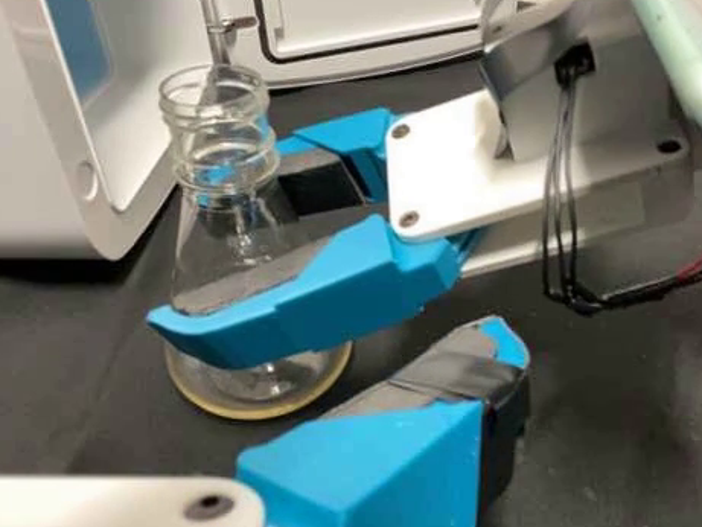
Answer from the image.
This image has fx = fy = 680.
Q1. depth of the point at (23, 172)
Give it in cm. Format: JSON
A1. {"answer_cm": 32.5}

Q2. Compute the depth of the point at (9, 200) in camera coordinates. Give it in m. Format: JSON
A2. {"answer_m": 0.335}

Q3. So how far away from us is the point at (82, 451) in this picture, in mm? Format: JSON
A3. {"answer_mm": 284}

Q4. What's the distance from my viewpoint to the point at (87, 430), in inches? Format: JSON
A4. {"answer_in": 11.6}

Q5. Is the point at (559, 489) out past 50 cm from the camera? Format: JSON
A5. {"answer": false}

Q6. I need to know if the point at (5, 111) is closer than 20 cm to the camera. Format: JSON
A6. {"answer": false}

